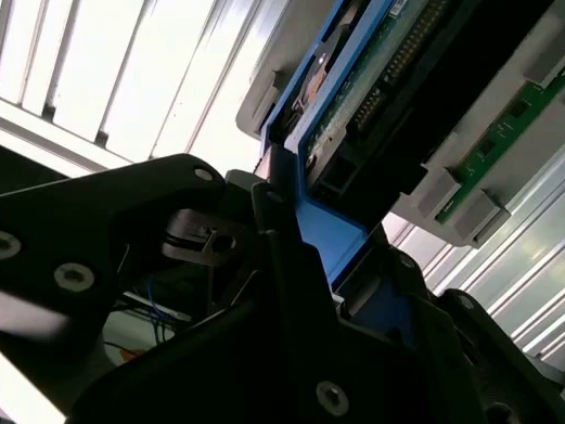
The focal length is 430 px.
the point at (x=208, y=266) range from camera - 0.110m
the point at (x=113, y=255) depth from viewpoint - 0.079m
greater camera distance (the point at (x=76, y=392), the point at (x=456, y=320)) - The point at (x=456, y=320)
